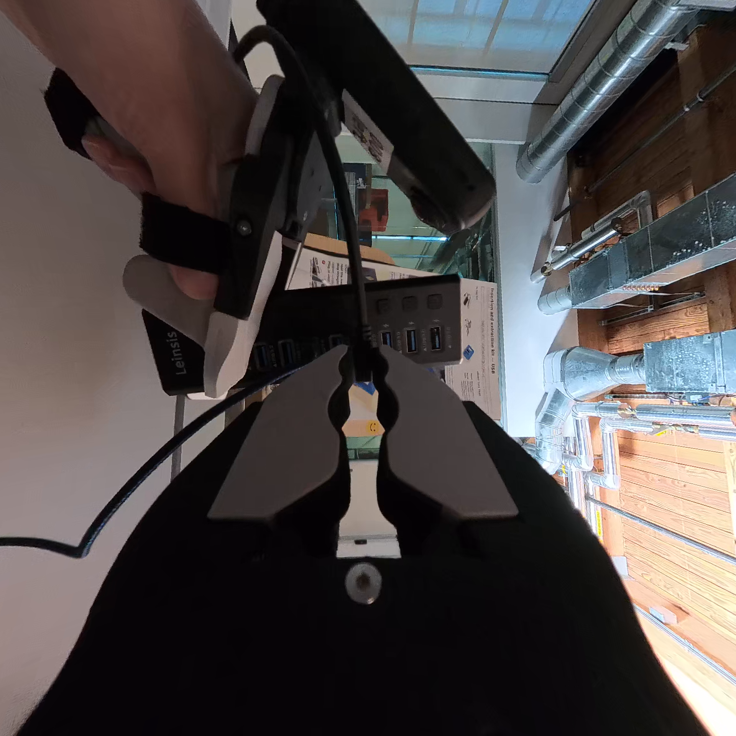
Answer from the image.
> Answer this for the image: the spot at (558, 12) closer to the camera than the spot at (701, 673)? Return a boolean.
False
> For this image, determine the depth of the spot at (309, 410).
0.09 m
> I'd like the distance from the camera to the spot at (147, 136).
0.11 m
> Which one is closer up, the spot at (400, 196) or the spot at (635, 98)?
The spot at (635, 98)
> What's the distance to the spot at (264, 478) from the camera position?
0.07 m
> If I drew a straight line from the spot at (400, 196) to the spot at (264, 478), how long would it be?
5.15 m
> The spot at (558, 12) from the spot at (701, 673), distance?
4.68 m
